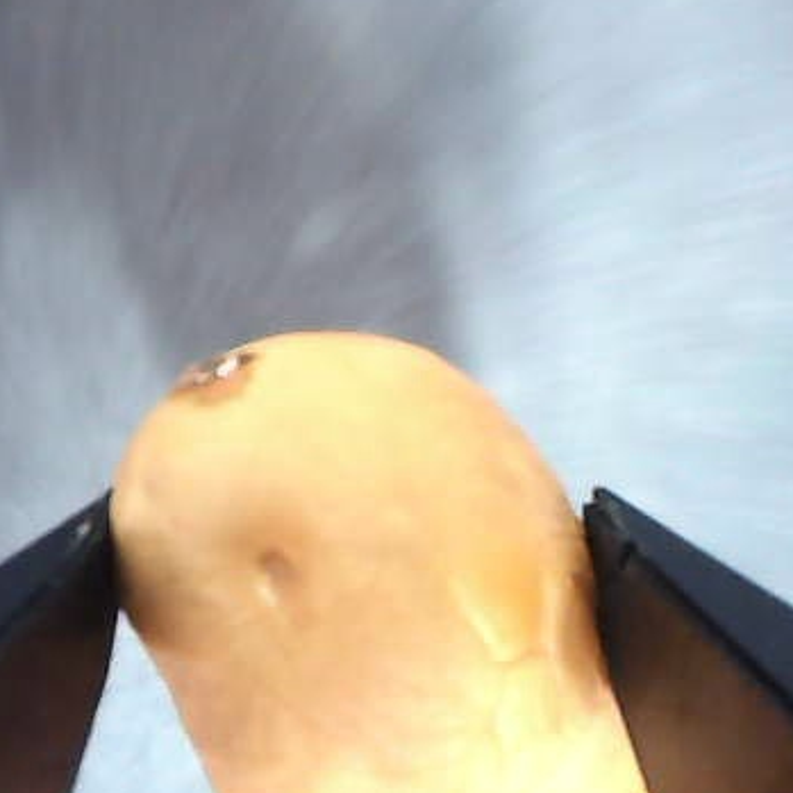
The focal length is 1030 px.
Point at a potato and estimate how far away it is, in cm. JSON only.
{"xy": [355, 564], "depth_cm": 11.2}
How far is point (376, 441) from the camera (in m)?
0.119
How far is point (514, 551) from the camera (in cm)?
11.7
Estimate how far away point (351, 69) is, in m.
0.220
